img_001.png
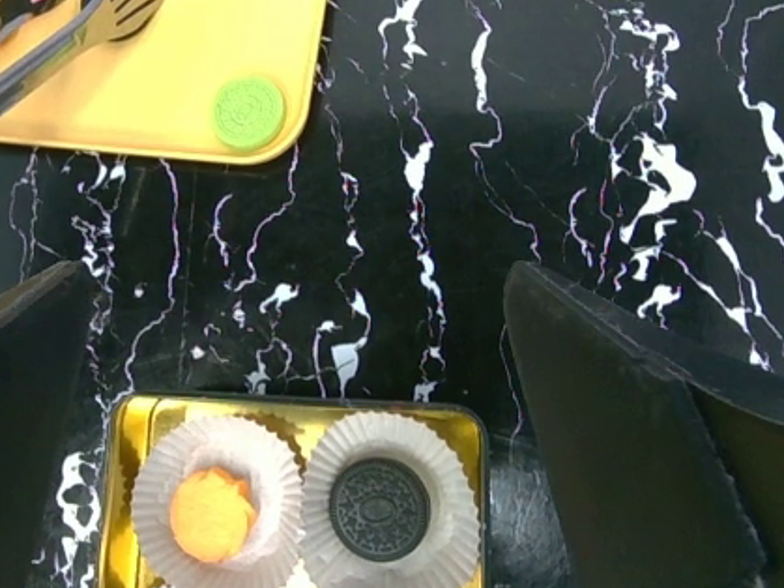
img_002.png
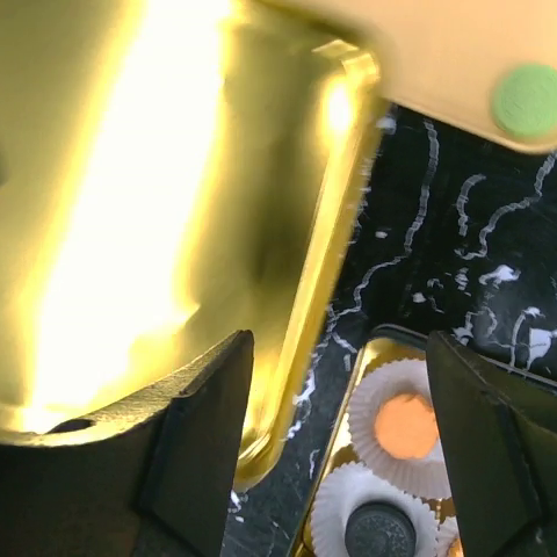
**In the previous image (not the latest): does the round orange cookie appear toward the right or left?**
Left.

